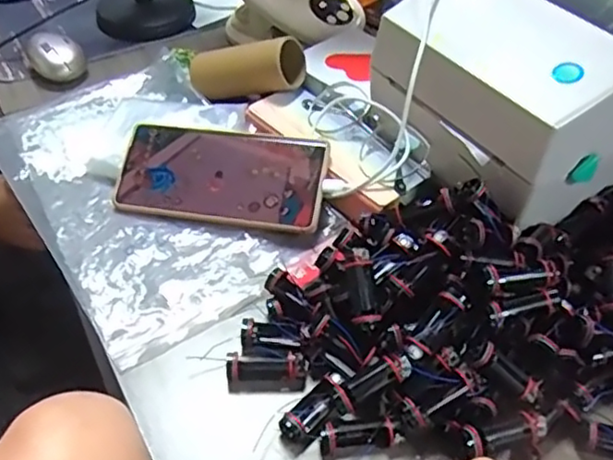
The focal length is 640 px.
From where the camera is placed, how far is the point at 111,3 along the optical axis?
0.699m

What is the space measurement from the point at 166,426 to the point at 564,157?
29.6 centimetres

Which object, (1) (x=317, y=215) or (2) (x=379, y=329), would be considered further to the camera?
(1) (x=317, y=215)

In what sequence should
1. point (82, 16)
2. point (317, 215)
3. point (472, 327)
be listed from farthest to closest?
point (82, 16), point (317, 215), point (472, 327)

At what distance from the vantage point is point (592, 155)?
0.418 metres

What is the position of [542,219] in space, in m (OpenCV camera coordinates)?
(0.165, -0.007, 0.457)

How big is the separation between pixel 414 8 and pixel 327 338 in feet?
0.811

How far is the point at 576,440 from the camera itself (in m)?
0.382

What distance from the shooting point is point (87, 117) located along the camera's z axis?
0.576 meters

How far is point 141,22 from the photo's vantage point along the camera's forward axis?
2.196 ft

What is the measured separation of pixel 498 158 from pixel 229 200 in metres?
0.196

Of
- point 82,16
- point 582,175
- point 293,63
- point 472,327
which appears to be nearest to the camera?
point 472,327

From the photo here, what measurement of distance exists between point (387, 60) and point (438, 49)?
5.7 centimetres

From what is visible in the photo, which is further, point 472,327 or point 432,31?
point 432,31

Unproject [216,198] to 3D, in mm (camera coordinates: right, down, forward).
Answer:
(-69, -24, 486)

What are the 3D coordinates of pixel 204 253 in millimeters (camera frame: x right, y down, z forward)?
(-76, 17, 469)

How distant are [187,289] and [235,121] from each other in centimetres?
16.0

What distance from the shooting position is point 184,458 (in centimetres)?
36.9

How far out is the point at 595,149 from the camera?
42.0 centimetres

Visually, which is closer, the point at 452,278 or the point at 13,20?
the point at 452,278

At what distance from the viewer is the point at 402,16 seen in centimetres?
46.9

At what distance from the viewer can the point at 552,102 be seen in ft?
1.293

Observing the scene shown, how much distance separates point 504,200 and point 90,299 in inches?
11.28
